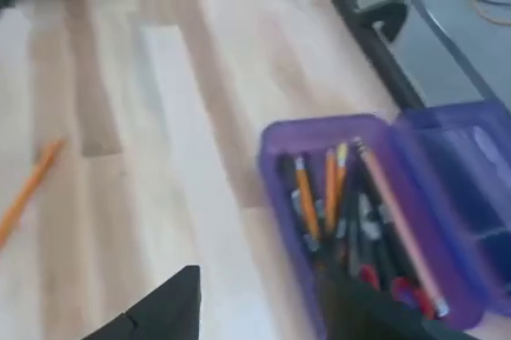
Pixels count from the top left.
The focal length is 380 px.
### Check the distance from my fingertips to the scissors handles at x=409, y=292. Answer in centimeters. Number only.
26.9

